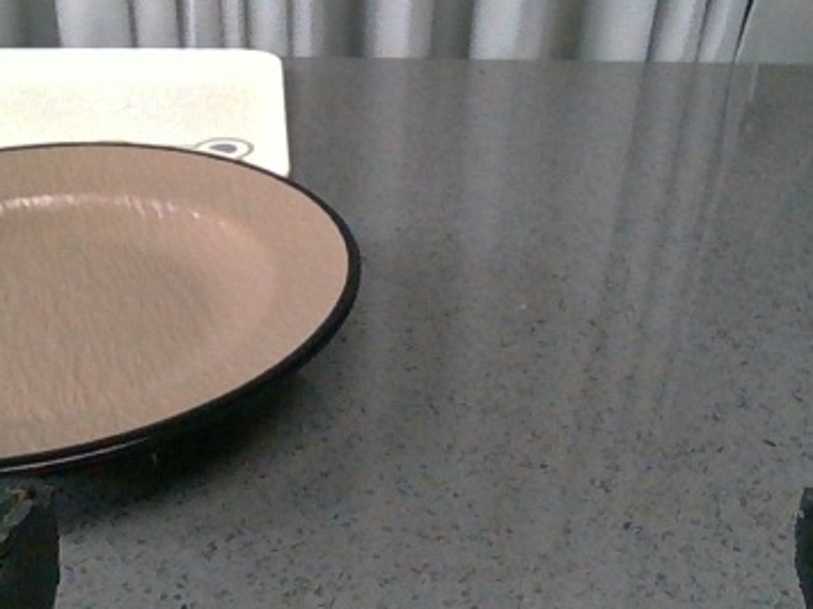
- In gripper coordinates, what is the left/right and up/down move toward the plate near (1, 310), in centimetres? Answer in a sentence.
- It's 13.0 centimetres to the left and 9.9 centimetres down.
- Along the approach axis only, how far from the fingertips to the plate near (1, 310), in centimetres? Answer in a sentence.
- That'd be 21.4 centimetres.
